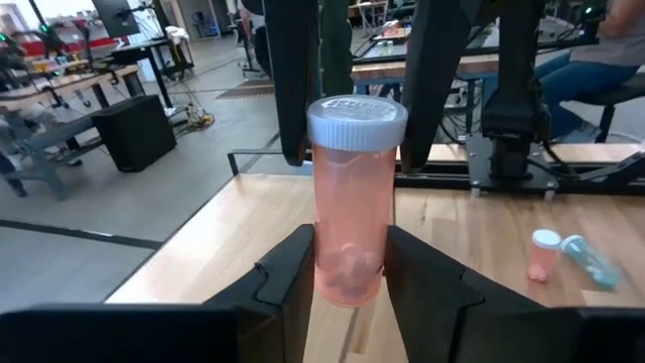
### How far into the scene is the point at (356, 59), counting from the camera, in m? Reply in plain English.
Depth: 1.71 m.

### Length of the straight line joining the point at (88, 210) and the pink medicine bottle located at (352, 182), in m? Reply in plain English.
It comes to 3.07 m.

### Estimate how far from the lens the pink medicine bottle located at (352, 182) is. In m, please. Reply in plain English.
Somewhere near 0.09 m.

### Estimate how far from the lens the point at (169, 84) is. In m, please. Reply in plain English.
Close to 5.03 m.

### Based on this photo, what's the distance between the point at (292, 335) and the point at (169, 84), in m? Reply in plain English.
That's roughly 5.73 m.

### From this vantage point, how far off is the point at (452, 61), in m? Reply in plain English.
The point at (452, 61) sits about 0.10 m away.

